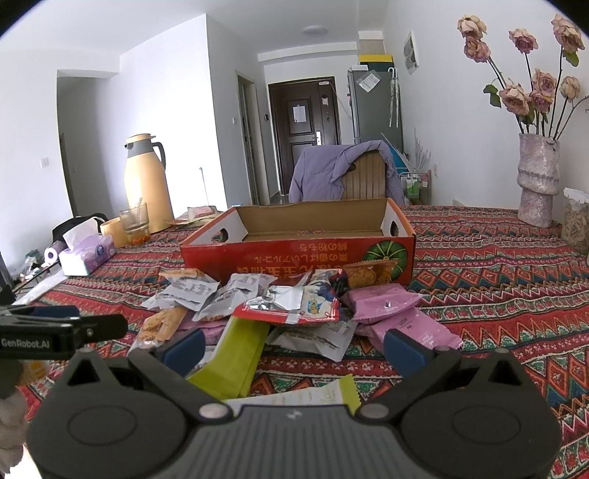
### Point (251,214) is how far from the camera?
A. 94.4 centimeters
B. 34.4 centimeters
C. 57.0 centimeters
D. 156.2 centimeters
C.

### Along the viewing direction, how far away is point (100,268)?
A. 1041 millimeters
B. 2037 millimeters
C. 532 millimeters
C.

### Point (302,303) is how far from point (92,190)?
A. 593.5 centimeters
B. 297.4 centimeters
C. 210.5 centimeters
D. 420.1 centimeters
D.

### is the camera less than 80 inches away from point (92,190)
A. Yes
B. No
B.

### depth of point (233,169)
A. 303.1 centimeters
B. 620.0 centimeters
A.

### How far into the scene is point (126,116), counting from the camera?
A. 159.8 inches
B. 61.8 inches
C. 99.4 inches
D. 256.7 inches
C.

